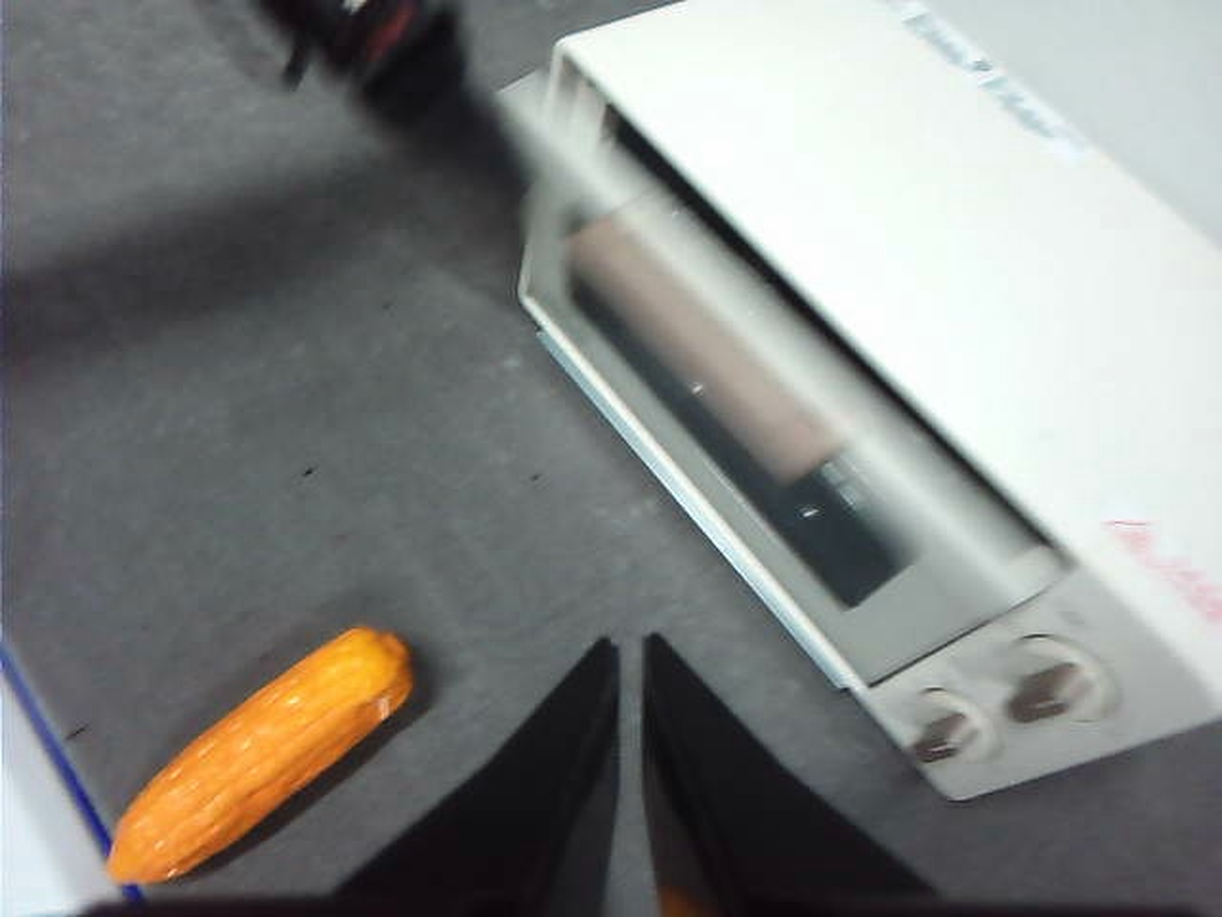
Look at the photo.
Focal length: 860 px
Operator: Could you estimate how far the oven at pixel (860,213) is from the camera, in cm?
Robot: approximately 35.5 cm
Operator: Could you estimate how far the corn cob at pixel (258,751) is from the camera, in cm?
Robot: approximately 34.7 cm
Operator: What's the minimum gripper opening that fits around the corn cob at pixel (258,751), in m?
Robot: approximately 0.043 m
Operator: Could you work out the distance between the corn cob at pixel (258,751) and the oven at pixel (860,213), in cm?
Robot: approximately 32.7 cm
